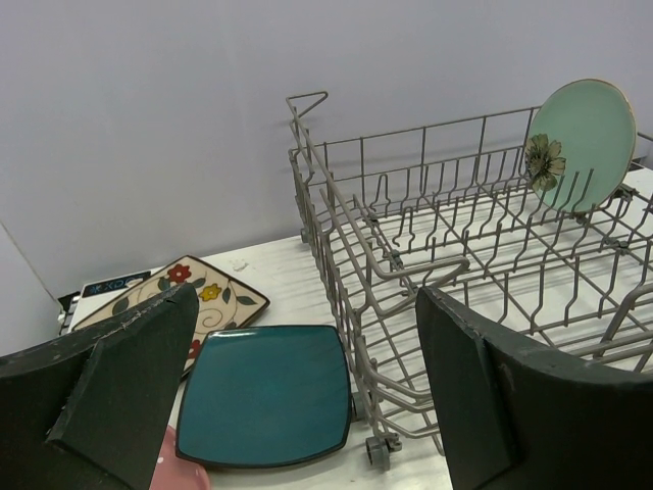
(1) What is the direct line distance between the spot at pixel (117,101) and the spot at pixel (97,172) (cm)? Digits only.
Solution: 11
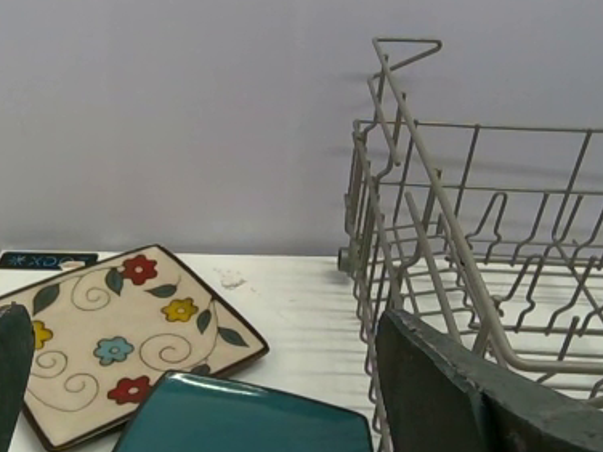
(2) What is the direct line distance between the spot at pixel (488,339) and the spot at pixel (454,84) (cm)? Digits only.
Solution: 39
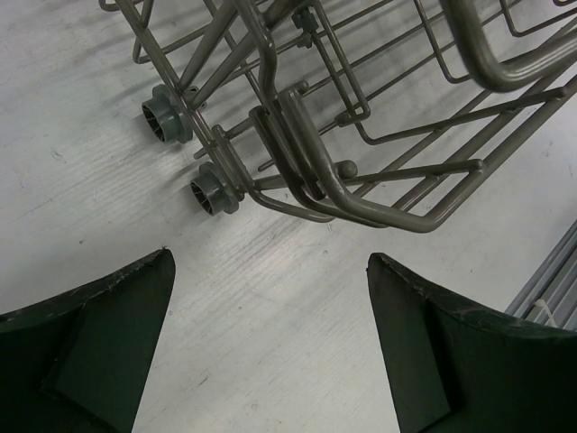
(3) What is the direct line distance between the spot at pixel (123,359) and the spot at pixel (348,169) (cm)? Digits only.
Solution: 9
